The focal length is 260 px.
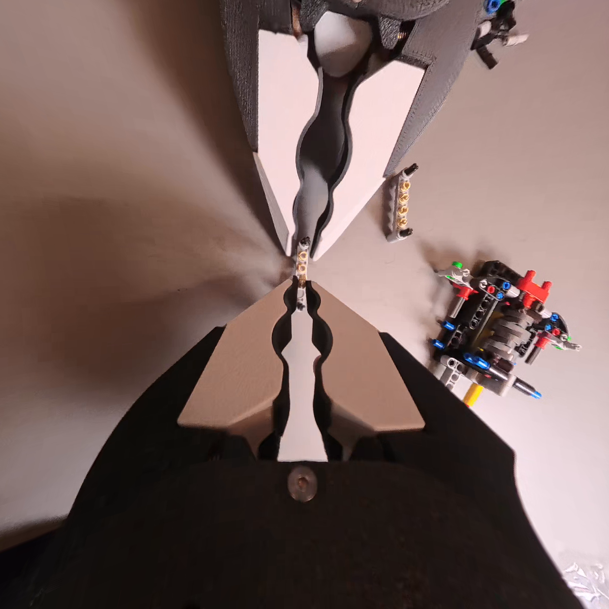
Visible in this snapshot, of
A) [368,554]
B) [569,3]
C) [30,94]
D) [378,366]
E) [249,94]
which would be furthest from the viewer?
[569,3]

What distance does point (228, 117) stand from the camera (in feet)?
0.537

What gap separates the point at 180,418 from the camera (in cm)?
6.5

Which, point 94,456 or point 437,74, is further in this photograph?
point 94,456

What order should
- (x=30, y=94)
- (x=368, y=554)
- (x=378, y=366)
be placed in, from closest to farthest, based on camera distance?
(x=368, y=554) → (x=378, y=366) → (x=30, y=94)

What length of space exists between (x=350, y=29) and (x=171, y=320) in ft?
0.567

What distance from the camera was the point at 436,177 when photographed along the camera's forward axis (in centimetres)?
19.0

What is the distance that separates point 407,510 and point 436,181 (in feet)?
0.686

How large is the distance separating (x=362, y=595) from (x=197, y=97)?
22.4cm

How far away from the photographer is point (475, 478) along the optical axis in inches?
2.13

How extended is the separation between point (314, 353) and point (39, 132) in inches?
8.36

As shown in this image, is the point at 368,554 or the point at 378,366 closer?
the point at 368,554

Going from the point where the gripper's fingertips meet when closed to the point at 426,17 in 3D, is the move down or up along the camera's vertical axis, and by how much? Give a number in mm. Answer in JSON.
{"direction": "up", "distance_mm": 87}

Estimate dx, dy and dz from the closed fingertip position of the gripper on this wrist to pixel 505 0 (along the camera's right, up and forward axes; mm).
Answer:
(144, 203, 30)

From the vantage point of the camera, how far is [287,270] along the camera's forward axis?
177 mm

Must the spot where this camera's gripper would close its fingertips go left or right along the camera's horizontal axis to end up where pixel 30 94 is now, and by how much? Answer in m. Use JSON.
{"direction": "left", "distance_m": 0.156}

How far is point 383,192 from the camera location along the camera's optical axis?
0.604ft

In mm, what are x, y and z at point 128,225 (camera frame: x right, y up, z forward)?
(-109, 49, 159)

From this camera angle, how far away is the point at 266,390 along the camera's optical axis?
72 millimetres

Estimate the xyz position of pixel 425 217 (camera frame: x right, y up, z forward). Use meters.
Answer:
(0.091, 0.065, 0.191)

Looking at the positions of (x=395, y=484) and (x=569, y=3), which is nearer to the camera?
(x=395, y=484)

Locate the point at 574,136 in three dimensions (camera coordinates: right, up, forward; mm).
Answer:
(218, 136, 206)

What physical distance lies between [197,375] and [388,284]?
15.2 centimetres

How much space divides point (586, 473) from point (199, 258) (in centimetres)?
38.0

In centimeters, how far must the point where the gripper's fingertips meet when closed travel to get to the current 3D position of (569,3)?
30.2

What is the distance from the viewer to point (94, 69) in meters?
0.150

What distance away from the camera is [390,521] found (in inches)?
1.76
